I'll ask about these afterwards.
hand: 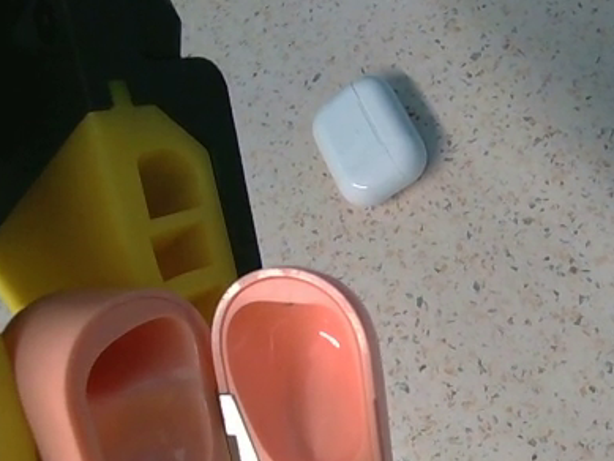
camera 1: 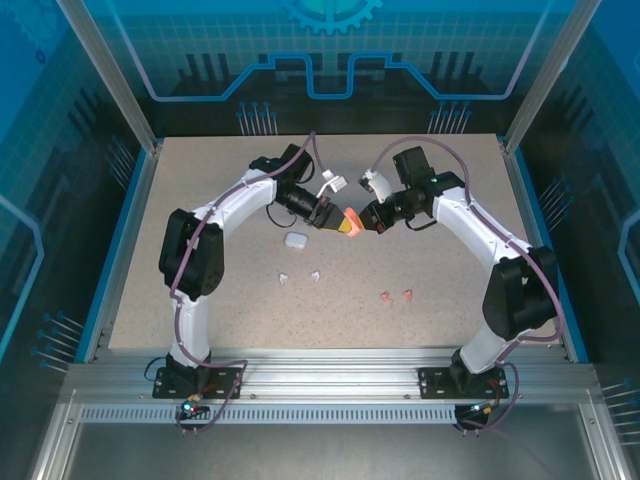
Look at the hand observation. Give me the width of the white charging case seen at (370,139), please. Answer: About 4.4 cm.
